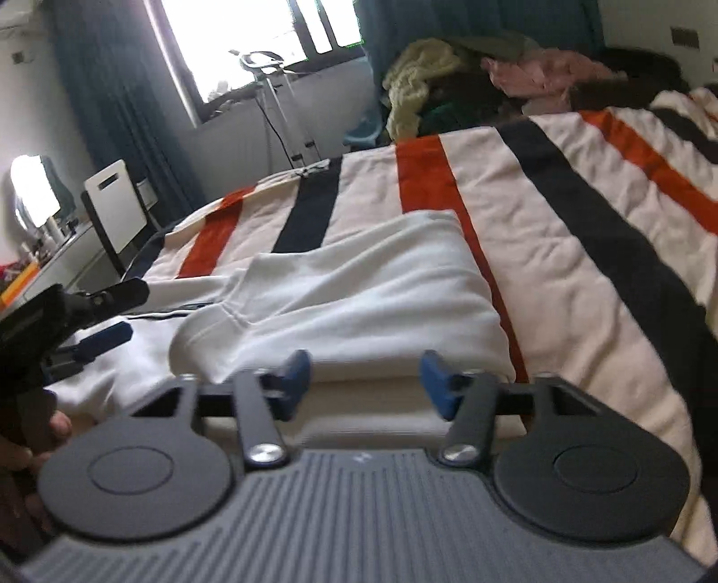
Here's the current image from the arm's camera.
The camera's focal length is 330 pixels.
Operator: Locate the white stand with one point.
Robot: <274, 90>
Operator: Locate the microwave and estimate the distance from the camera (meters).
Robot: This image doesn't seem to have a microwave in it.
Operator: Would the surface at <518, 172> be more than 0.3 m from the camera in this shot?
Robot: yes
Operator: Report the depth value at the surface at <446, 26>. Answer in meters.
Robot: It's 1.29 m away.
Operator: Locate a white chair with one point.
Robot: <117, 206>
